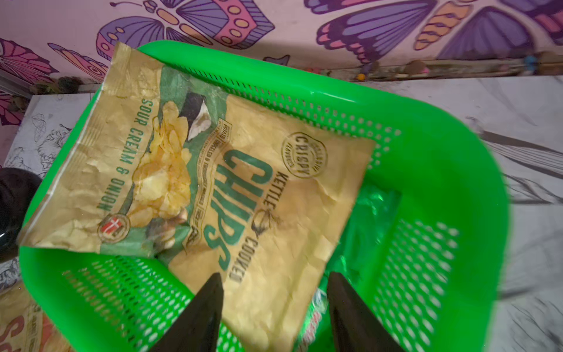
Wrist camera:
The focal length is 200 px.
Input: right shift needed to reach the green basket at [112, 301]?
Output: no
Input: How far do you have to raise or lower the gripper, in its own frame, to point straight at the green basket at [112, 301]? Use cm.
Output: Down 8.4 centimetres.
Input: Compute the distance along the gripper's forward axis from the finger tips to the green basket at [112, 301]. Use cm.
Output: Roughly 4.4 centimetres.
